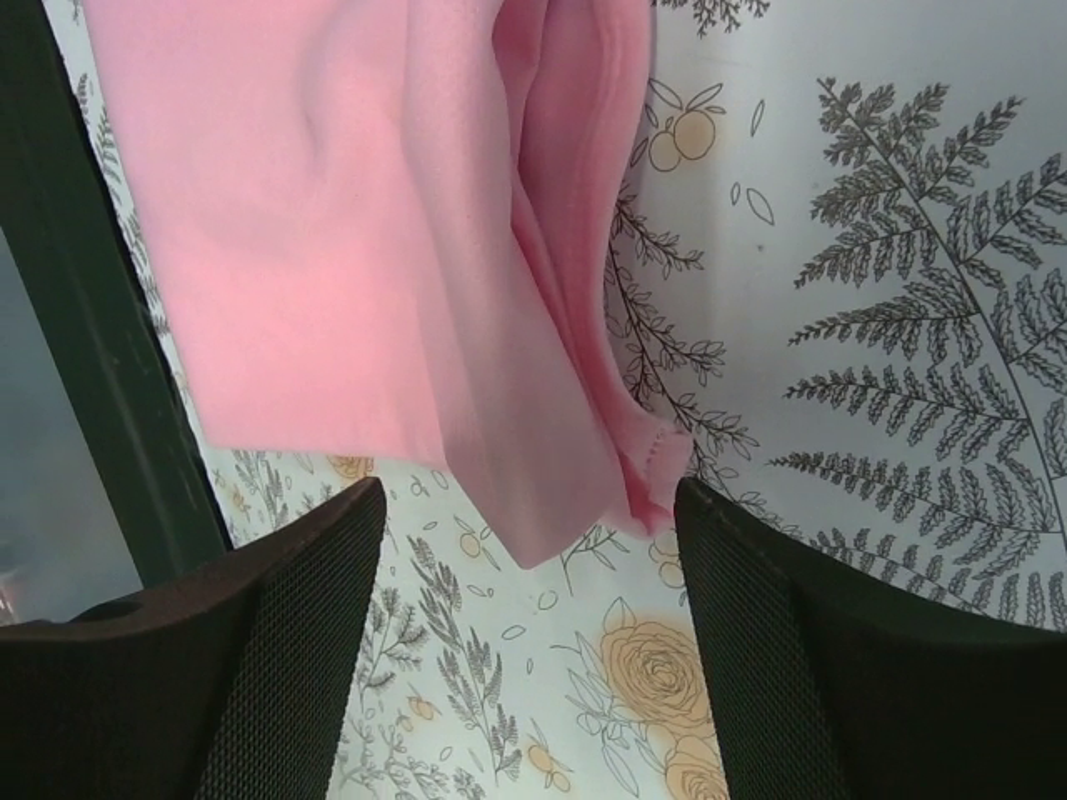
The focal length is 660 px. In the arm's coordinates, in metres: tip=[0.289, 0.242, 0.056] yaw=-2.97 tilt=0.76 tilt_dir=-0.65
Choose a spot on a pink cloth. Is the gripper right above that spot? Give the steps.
Pink cloth: at (375, 182)
Spot straight below the gripper: (528, 491)
Error right in the image ≈ -0.056 m
Error up in the image ≈ 0.067 m
Image right, in the arm's axes = (cos(yaw), sin(yaw)) = (cos(-2.97), sin(-2.97)) = (-0.985, -0.171)
Image up, in the arm's axes = (-sin(yaw), cos(yaw)) = (0.171, -0.985)
Move = error right × image right + error up × image up = -0.056 × (-0.985, -0.171) + 0.067 × (0.171, -0.985) = (0.067, -0.056) m
Target = tip + move = (0.289, 0.242) + (0.067, -0.056) = (0.356, 0.186) m
Distance to move = √(0.067² + (-0.056)²) = 0.087 m
Lined up (within 0.02 m)? 0.087 ≥ 0.02, so no
